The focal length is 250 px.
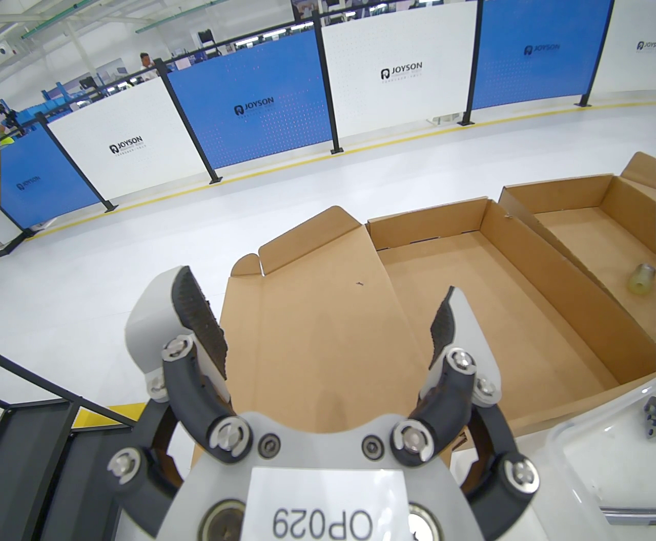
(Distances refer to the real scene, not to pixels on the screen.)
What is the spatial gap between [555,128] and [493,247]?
298.6 centimetres

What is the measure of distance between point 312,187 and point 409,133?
1.391 m

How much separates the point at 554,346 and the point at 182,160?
3179 millimetres

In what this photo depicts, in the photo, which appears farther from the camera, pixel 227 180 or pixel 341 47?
pixel 227 180

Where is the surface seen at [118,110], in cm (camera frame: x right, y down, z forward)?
(-189.7, -155.8, 217.8)

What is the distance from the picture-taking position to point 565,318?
29.4 centimetres

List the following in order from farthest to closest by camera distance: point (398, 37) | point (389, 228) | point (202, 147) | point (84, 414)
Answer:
point (202, 147), point (398, 37), point (84, 414), point (389, 228)

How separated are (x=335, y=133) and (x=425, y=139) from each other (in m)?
0.937

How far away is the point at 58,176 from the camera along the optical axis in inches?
94.87

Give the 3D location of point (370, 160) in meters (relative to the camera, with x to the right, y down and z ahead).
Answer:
(0.500, -1.094, 2.340)

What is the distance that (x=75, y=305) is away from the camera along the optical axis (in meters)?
1.643

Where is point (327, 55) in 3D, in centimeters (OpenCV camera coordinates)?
(8.6, -200.6, 215.7)

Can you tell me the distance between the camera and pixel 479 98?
2394 millimetres

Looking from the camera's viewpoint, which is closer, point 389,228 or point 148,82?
point 389,228

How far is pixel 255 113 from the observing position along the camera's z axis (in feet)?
7.946

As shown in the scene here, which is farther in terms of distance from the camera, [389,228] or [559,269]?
[389,228]

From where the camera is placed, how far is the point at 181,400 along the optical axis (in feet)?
0.232

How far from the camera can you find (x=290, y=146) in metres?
2.696

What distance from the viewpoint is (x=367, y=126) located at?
262.4 cm

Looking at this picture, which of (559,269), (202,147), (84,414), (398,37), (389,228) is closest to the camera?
(559,269)

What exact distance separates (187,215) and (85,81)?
286.3cm

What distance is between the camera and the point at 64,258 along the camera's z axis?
213.7cm

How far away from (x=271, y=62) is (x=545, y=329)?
283.3cm
